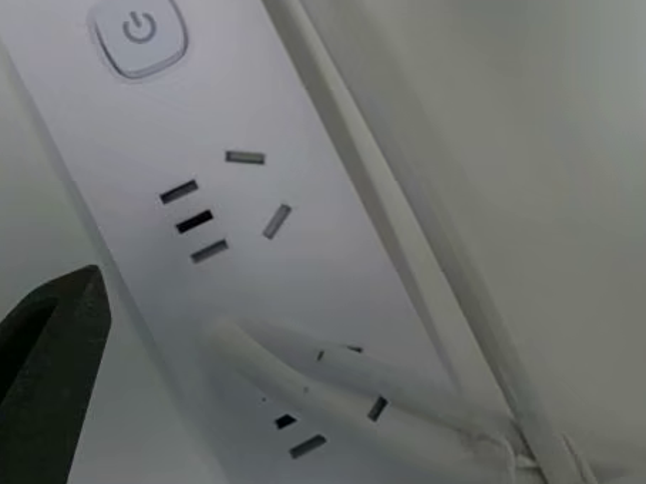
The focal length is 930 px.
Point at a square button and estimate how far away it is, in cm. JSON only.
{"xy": [138, 24], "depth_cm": 17.8}
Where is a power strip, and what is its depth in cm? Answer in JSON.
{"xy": [195, 153], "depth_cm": 18.2}
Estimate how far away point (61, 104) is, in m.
0.177
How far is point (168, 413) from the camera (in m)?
0.210
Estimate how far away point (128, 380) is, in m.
0.209
